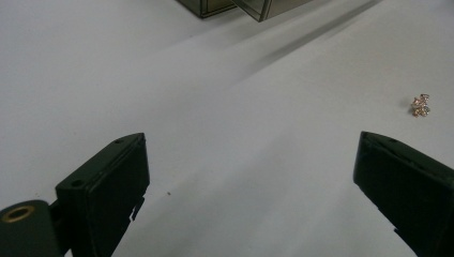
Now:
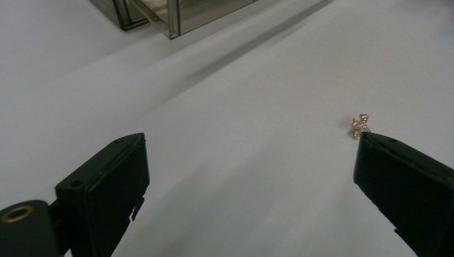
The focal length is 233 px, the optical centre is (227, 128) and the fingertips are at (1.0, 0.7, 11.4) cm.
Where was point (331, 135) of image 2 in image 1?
[393, 112]
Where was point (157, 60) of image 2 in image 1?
[232, 44]
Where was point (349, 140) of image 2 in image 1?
[410, 117]
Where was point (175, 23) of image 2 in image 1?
[267, 6]
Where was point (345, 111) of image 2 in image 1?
[404, 92]
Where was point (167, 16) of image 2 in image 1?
[255, 2]
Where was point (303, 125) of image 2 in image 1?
[367, 102]
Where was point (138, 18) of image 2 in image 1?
[215, 8]
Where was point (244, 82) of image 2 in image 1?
[311, 66]
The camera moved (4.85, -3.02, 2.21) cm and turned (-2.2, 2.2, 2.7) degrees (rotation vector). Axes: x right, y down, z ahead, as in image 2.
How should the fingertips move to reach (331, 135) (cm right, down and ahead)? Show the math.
Same point in image 1: (393, 112)
Lens distortion: small
Without the rotation = (393, 112) rotated by (2.2, -2.2, -2.7) degrees = (379, 96)
Shift in x = 379 - 331 = 48 px
Pixels from centre = 379 - 227 = 152 px
Depth = (focal length × move right - pixels from centre × move ahead) / shift = (233 × 4.85 - 152 × 2.21) / 48 = (1130.05 - 335.92) / 48 = 794.13 / 48 = 16.5 cm
Right of the camera = (x - centre x) × depth / focal length = (331 - 227) × 16.5 / 233 = 7.4 cm
Down from the camera = (y - centre y) × depth / focal length = (135 - 128) × 16.5 / 233 = 0.5 cm
Offset = (right, down, depth) - fingertips = (7.4, 0.5, 16.5) - (1.0, 0.7, 11.4) = (6.4, -0.2, 5.1) cm
If I closed now, would that point be between the fingertips? no
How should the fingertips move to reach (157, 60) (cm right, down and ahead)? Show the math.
Same point in image 1: (232, 44)
Lens distortion: small
Without the rotation = (232, 44) rotated by (2.2, -2.2, -2.7) degrees = (219, 34)
Shift in x = 219 - 157 = 62 px
Pixels from centre = 219 - 227 = -8 px
Depth = (focal length × move right - pixels from centre × move ahead) / shift = (233 × 4.85 - (-8) × 2.21) / 62 = (1130.05 - (-17.68)) / 62 = 1147.73 / 62 = 18.5 cm
Right of the camera = (x - centre x) × depth / focal length = (157 - 227) × 18.5 / 233 = -5.6 cm
Down from the camera = (y - centre y) × depth / focal length = (60 - 128) × 18.5 / 233 = -5.4 cm
Offset = (right, down, depth) - fingertips = (-5.6, -5.4, 18.5) - (1.0, 0.7, 11.4) = (-6.6, -6.1, 7.1) cm
If I closed now, would that point be between the fingertips? no
